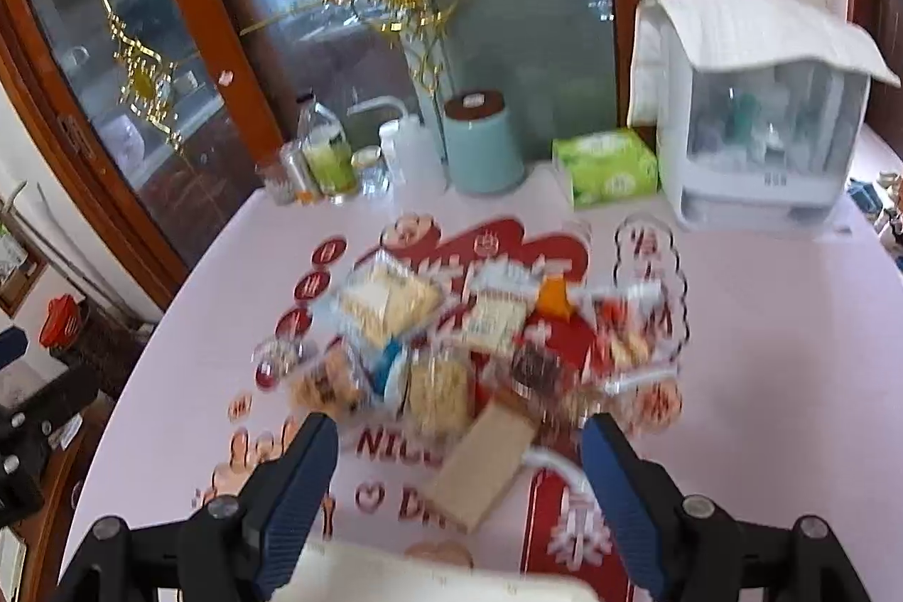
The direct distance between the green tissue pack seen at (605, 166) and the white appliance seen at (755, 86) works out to 0.230 m.
